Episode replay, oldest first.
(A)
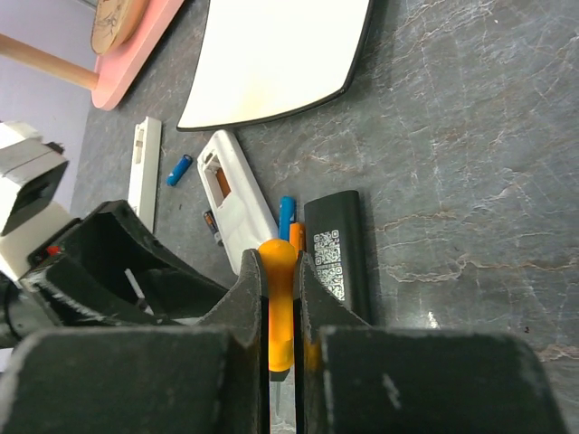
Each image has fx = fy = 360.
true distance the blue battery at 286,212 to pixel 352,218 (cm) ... 5.7
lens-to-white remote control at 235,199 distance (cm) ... 27.0
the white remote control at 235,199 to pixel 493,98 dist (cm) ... 17.7
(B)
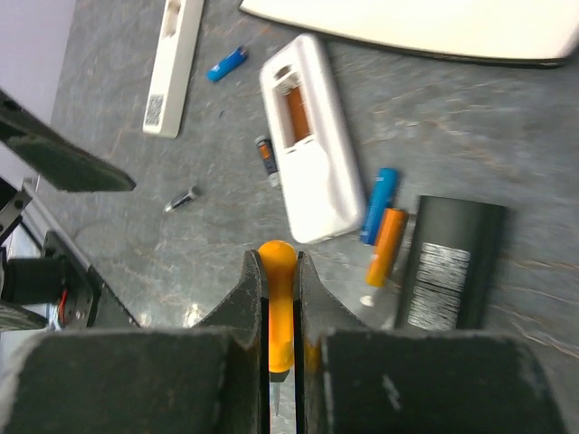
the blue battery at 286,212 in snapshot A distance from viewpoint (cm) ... 24.5
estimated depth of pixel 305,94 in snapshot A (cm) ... 23.9
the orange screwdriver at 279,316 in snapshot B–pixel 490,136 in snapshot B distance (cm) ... 12.9
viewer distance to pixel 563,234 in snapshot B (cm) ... 14.6
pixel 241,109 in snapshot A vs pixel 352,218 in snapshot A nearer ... pixel 352,218 in snapshot A
